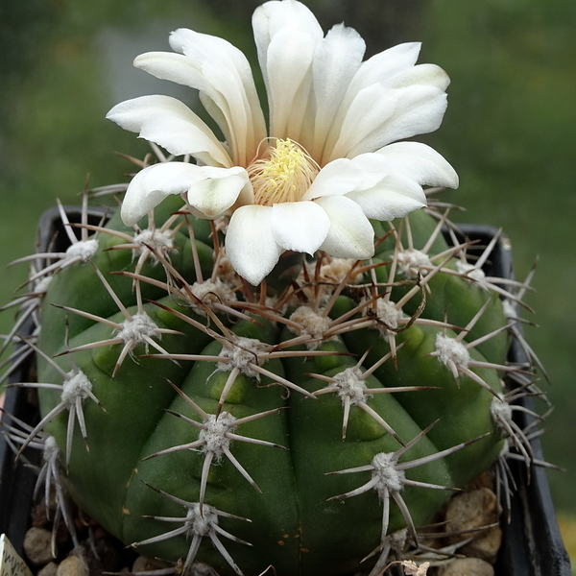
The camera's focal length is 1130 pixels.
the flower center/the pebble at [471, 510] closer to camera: the flower center
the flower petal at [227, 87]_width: 0.3 in
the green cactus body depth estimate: 6.5 in
